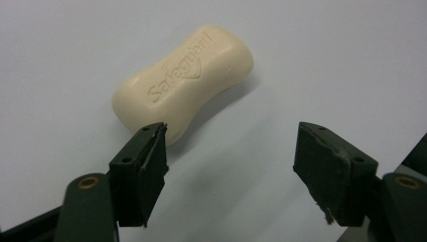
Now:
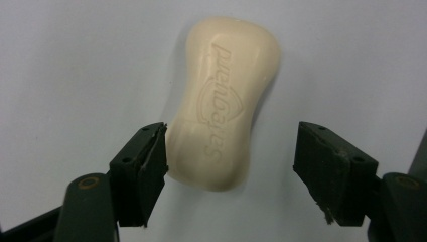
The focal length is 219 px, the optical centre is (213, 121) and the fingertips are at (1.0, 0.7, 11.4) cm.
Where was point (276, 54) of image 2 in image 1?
[247, 61]
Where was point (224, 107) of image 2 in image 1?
[186, 68]
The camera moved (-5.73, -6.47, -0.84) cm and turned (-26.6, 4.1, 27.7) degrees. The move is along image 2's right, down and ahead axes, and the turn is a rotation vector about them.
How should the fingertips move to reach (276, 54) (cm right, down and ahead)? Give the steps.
Same point in image 1: (247, 61)
Lens distortion: small
With the camera's turn undone = (247, 61) rotated by (26.6, -4.1, -27.7) degrees = (169, -79)
Disparity in y = -79 - 54 = -133 px
Pixels from centre = -79 - 121 = -200 px
Depth = (focal length * move down - pixels from centre * move ahead) / disparity = (219 * (-6.47) - (-200) * (-0.84)) / (-133) = (-1416.93 - 168) / (-133) = -1584.93 / (-133) = 11.9 cm
Right of the camera = (x - centre x) * depth / focal length = (276 - 213) * 11.9 / 219 = 3.4 cm
Down from the camera = (y - centre y) * depth / focal length = (54 - 121) * 11.9 / 219 = -3.6 cm
From the fingertips = (right, down, depth) - fingertips = (3.4, -3.6, 11.9) - (1.0, 0.7, 11.4) = (2.4, -4.3, 0.5) cm
Between the fingers? no
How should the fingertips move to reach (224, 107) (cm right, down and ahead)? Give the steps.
Same point in image 1: (186, 68)
Lens distortion: small
With the camera's turn undone = (186, 68) rotated by (26.6, -4.1, -27.7) degrees = (106, -30)
Disparity in y = -30 - 107 = -137 px
Pixels from centre = -30 - 121 = -151 px
Depth = (focal length * move down - pixels from centre * move ahead) / disparity = (219 * (-6.47) - (-151) * (-0.84)) / (-137) = (-1416.93 - 126.84) / (-137) = -1543.77 / (-137) = 11.3 cm
Right of the camera = (x - centre x) * depth / focal length = (224 - 213) * 11.3 / 219 = 0.6 cm
Down from the camera = (y - centre y) * depth / focal length = (107 - 121) * 11.3 / 219 = -0.7 cm
From the fingertips = (right, down, depth) - fingertips = (0.6, -0.7, 11.3) - (1.0, 0.7, 11.4) = (-0.4, -1.4, -0.1) cm
Between the fingers? maybe
